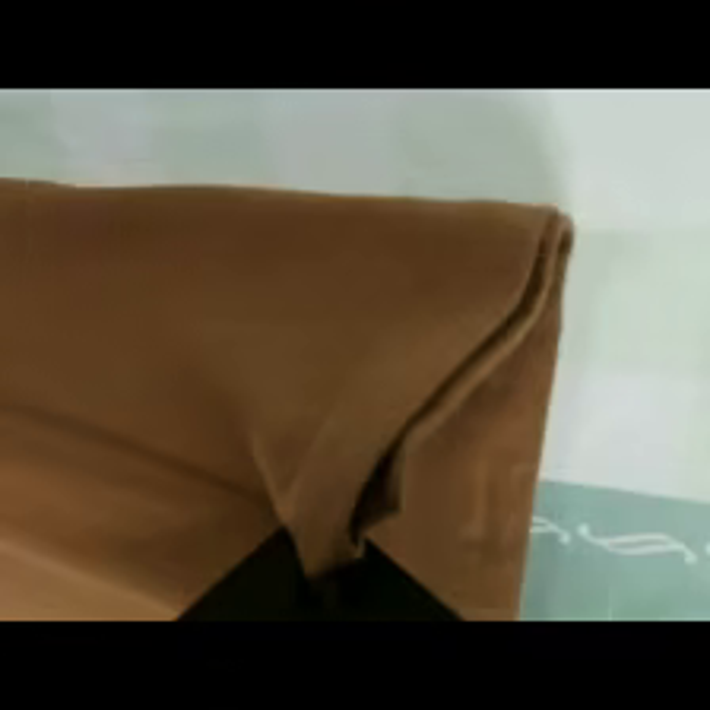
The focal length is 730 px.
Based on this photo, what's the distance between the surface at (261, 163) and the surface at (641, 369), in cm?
I get 12.9 cm.
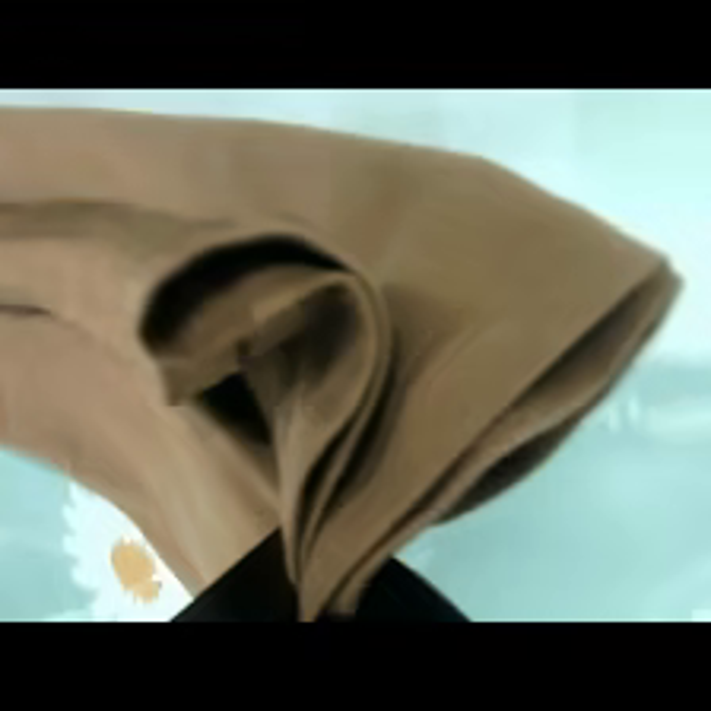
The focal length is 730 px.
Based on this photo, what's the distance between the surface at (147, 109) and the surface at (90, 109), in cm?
I get 3.6 cm.
